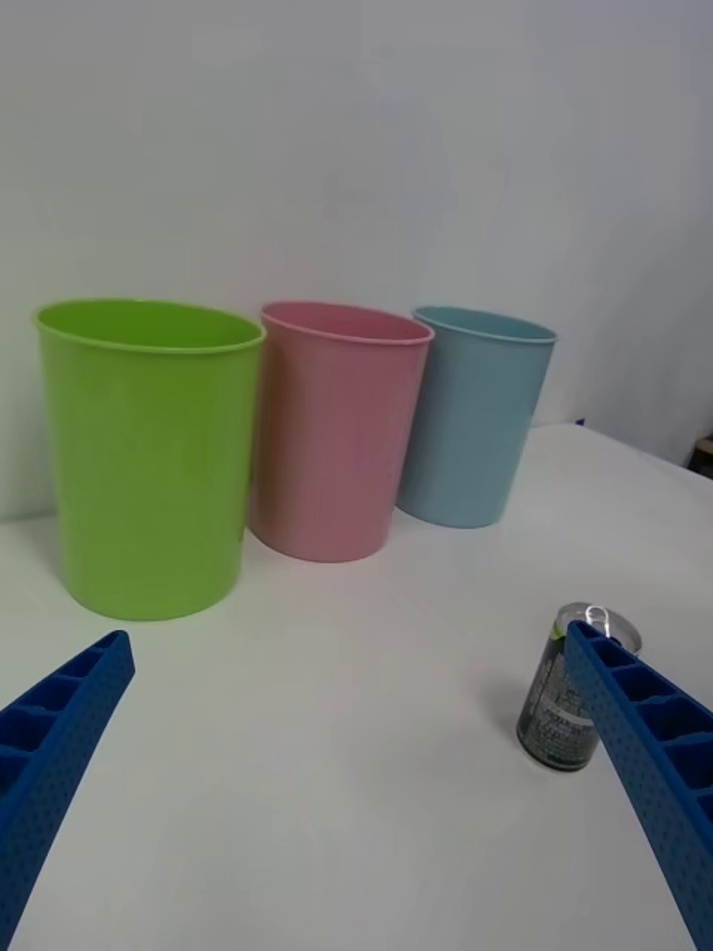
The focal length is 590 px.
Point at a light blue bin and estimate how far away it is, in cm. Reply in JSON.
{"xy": [473, 418], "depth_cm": 58.8}
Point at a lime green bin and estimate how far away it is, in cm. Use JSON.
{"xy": [146, 453], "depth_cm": 39.0}
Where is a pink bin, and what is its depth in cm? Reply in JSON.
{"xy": [334, 428], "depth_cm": 48.9}
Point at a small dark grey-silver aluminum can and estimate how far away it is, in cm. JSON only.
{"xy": [562, 712], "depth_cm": 35.2}
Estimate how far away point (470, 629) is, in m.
0.486
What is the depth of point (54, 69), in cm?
41.6
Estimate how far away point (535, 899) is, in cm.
29.8
